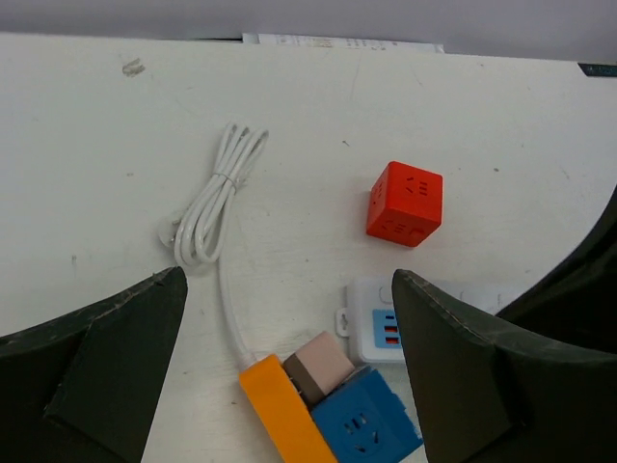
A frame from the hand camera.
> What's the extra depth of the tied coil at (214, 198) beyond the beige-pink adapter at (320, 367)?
5.6 cm.
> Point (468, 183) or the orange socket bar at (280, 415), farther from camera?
Point (468, 183).
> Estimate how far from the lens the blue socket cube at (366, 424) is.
26.3 cm.
